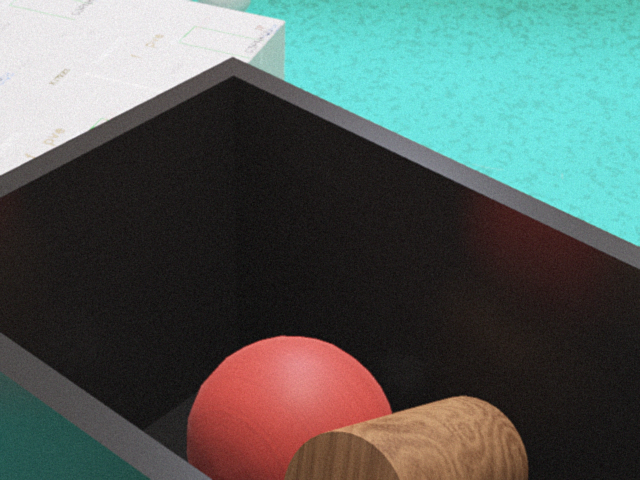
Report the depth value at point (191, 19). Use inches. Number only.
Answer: 34.4
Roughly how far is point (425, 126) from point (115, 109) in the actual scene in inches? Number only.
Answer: 8.4
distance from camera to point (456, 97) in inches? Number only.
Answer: 36.2
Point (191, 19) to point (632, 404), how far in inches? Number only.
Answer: 17.8
